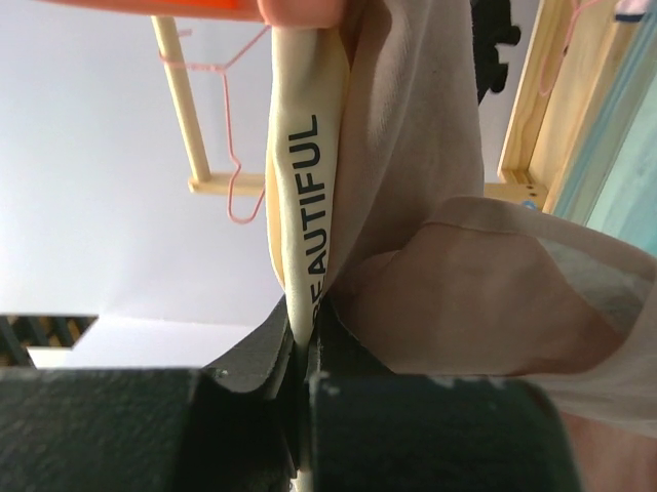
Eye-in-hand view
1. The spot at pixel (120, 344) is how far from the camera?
It's roughly 92.0 centimetres from the lens.
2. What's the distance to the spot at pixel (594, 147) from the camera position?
Somewhere near 44.2 centimetres.
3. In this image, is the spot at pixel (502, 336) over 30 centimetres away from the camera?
no
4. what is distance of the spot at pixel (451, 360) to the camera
The depth is 14.9 centimetres.
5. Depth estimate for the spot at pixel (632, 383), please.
The depth is 14.8 centimetres.
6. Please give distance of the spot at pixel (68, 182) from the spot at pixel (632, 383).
I'd say 94.5 centimetres.
